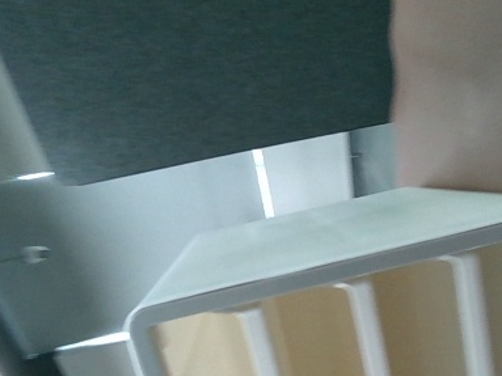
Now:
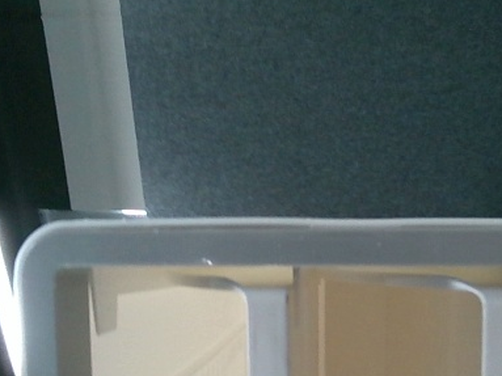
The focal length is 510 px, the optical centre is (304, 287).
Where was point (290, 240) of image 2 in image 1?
[257, 287]
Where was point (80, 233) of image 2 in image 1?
[155, 308]
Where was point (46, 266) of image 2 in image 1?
[142, 327]
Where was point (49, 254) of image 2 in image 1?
[142, 321]
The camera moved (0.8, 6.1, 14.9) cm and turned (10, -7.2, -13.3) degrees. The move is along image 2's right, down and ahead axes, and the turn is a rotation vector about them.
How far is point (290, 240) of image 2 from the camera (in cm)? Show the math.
In image 1: (257, 287)
Lens distortion: small
With the camera's turn undone = (257, 287) rotated by (-10, 7.2, 13.3) degrees = (311, 373)
Shift in y = 373 - 240 = 133 px
Pixels from centre = 373 - 287 = 86 px
Depth = (focal length · move down - pixels from centre · move ahead) / shift = (510 · 6.1 - 86 · 14.9) / 133 = (3111 - 1281.4) / 133 = 1829.6 / 133 = 13.8 cm
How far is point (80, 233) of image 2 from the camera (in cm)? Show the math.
In image 1: (155, 308)
Lens distortion: small
With the camera's turn undone = (155, 308) rotated by (-10, 7.2, 13.3) degrees = (209, 369)
Shift in y = 369 - 233 = 136 px
Pixels from centre = 369 - 287 = 82 px
Depth = (focal length · move down - pixels from centre · move ahead) / shift = (510 · 6.1 - 82 · 14.9) / 136 = (3111 - 1221.8) / 136 = 1889.2 / 136 = 13.9 cm
